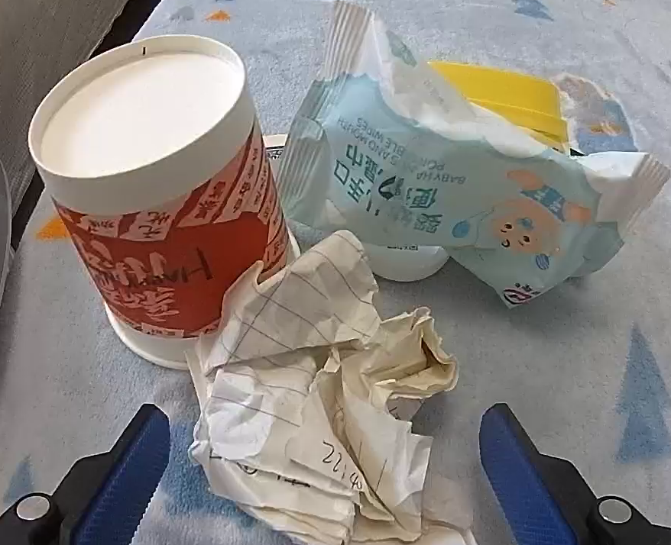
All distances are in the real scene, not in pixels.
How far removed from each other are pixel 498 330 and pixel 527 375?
19 mm

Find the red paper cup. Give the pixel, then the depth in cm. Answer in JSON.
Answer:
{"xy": [162, 206], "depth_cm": 9.1}

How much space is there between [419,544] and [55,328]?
140mm

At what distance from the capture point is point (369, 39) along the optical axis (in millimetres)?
114

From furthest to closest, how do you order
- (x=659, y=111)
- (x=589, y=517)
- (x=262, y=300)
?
(x=659, y=111)
(x=262, y=300)
(x=589, y=517)

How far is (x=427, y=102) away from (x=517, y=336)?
87 mm

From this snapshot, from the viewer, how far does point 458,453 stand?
0.440 ft

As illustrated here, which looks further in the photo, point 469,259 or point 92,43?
point 92,43

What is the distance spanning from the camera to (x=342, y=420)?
108mm

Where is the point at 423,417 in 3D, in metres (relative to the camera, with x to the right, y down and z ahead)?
(0.027, 0.045, 0.140)

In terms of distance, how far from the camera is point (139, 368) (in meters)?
0.14

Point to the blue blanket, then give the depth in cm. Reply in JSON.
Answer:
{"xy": [665, 32], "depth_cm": 32.4}

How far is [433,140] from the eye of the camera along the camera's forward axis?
0.11m

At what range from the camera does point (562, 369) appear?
0.15 metres

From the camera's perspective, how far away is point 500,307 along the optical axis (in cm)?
16.1

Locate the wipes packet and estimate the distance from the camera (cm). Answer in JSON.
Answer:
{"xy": [466, 183], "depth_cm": 12.3}

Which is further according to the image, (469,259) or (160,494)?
(469,259)

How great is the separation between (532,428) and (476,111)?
3.95 inches

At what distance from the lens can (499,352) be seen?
0.499 ft

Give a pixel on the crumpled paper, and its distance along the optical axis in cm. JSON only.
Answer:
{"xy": [329, 429], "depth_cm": 10.4}

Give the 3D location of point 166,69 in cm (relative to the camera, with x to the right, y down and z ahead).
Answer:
(-4.0, -5.0, 10.1)
